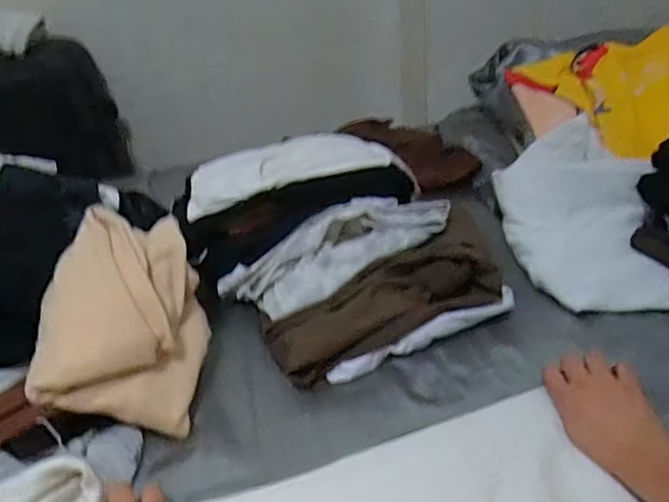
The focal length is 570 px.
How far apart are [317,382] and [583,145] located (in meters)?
0.475

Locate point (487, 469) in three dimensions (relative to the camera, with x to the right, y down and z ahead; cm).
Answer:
(13.4, 19.2, 50.3)

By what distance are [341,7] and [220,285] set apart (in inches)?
37.72

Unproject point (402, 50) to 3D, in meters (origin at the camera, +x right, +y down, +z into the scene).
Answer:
(0.171, -0.504, 1.436)

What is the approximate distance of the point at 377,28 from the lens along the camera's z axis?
1430 millimetres

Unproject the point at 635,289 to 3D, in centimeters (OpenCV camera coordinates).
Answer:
(35.0, 4.5, 66.5)

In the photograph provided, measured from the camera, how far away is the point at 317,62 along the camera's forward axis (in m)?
1.494

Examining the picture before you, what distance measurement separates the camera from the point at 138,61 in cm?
155.3

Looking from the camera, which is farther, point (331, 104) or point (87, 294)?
point (331, 104)

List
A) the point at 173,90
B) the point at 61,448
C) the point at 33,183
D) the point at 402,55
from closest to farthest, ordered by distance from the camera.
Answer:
the point at 61,448, the point at 33,183, the point at 402,55, the point at 173,90

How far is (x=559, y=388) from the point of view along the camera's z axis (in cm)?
57.2

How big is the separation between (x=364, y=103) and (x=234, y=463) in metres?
1.123

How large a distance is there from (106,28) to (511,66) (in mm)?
1076

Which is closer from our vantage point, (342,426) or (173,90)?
(342,426)

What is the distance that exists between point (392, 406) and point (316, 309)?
0.139 metres

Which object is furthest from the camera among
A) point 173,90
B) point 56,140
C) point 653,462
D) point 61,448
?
point 173,90

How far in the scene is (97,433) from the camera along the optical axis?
573 mm

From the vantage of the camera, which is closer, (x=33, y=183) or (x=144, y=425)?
(x=144, y=425)

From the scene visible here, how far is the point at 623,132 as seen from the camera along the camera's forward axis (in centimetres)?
79.5

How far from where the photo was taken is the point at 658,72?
86.2cm

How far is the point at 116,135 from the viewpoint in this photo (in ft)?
4.391

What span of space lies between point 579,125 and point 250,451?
610 millimetres

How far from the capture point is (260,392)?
630 millimetres
